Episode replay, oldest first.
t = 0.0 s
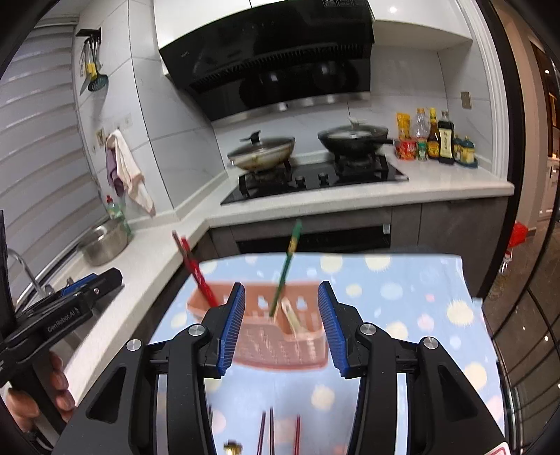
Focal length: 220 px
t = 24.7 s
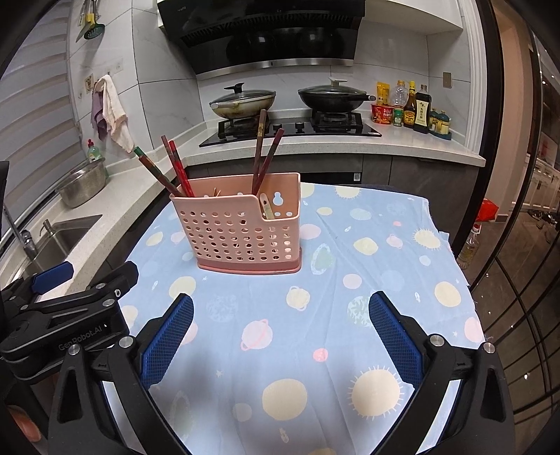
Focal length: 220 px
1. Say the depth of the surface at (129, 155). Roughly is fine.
74 cm
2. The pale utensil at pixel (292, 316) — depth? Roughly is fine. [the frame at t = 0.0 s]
30 cm
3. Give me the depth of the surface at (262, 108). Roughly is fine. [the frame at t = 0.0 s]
102 cm
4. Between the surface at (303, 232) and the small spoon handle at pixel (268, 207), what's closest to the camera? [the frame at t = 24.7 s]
the small spoon handle at pixel (268, 207)
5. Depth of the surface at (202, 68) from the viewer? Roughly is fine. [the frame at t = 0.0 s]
70 cm
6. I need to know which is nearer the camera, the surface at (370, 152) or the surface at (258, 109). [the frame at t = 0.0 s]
the surface at (370, 152)
